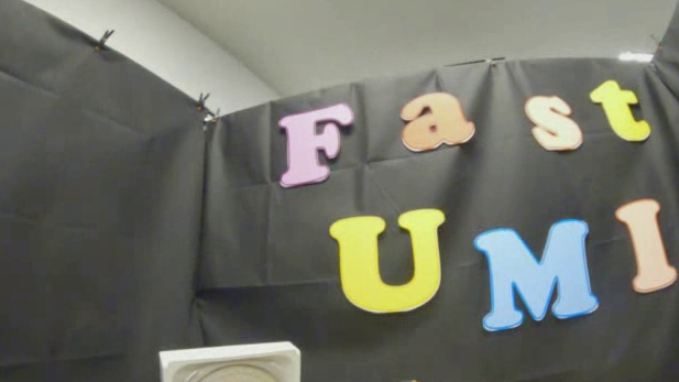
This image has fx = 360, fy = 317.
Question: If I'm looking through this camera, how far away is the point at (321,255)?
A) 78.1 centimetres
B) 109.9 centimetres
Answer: B

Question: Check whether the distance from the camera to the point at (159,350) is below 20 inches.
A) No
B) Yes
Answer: A

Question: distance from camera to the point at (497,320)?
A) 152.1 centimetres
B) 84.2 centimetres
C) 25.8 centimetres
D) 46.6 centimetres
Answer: B

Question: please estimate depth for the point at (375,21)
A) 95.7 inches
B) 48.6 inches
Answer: A

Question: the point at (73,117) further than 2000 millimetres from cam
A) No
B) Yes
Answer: A

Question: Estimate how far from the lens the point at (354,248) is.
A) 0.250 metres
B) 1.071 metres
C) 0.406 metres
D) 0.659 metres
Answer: B

